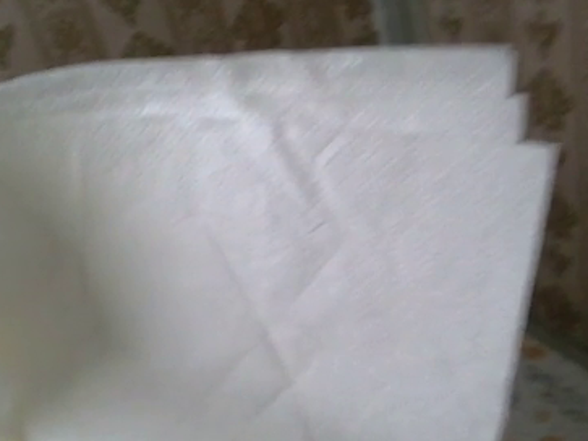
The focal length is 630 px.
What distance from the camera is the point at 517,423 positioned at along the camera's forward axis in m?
0.68

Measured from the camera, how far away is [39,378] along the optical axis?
0.528ft

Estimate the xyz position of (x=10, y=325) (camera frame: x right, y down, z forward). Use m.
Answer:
(-0.071, 0.026, 0.156)

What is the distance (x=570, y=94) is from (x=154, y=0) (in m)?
0.45

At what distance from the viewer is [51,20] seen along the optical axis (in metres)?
0.66

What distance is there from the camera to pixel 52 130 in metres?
0.15

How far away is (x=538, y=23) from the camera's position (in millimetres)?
648

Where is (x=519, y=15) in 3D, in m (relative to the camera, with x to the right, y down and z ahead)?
(0.232, -0.210, 0.667)

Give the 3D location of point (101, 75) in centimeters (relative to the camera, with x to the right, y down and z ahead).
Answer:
(-4.4, -3.3, 14.7)

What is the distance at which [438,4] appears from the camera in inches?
30.44

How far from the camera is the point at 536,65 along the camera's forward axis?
67.1 centimetres

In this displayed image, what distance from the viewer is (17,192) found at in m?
0.15

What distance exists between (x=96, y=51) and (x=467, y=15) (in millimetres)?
415

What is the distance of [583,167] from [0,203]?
640mm

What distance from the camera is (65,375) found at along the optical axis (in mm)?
161

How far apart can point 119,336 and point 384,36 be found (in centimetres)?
74.0

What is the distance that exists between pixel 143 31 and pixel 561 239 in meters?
0.53
